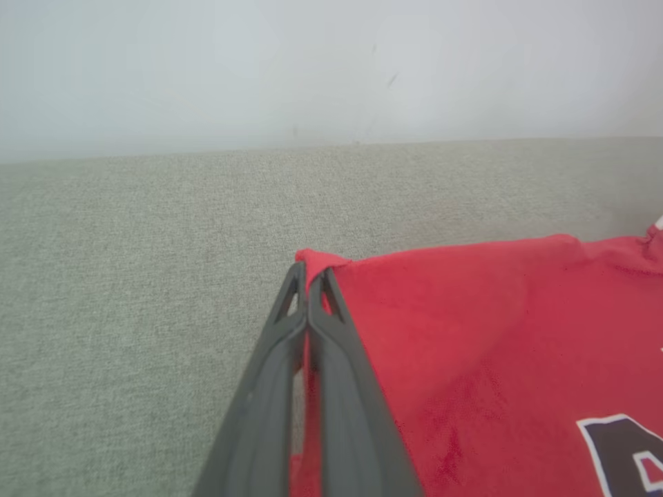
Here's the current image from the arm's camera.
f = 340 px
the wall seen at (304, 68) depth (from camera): 38.2cm
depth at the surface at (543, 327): 18.0cm
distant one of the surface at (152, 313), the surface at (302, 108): the surface at (302, 108)
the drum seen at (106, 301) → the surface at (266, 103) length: drum not visible
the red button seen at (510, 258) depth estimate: no red button in this image
